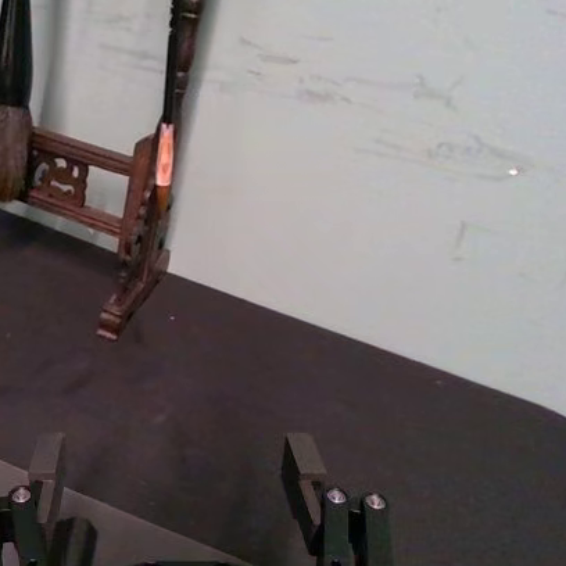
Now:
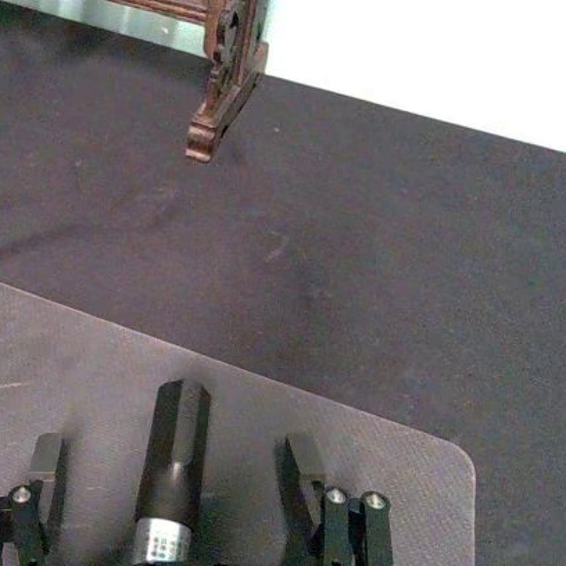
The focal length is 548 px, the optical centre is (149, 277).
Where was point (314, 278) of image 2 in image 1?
[189, 440]
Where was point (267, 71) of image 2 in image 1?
[169, 270]
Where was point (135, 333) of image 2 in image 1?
hidden
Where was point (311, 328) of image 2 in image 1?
[183, 480]
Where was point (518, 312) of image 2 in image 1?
[341, 473]
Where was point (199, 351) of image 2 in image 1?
[92, 497]
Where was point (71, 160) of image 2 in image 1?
[3, 331]
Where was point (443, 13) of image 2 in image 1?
[290, 245]
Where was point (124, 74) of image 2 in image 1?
[54, 263]
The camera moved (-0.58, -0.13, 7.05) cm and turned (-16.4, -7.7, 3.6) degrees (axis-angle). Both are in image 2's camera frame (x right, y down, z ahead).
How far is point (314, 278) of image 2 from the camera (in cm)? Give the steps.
Match in image 1: (189, 440)
Lens distortion: small
Corrected for the turn = (189, 440) rotated by (16.4, 7.7, -3.6) degrees = (267, 275)
Disparity in x = 267 - 314 = -47 px
Pixels from centre = 267 - 149 = 118 px
Depth = (focal length * move right - pixels from centre * move ahead) / disparity = (548 * (-0.58) - 118 * 7.05) / (-47) = (-317.84 - 831.9) / (-47) = -1149.74 / (-47) = 24.5 cm
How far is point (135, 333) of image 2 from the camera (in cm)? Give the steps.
Match in image 1: hidden, so can't triangulate
Estimated depth: about 22.0 cm
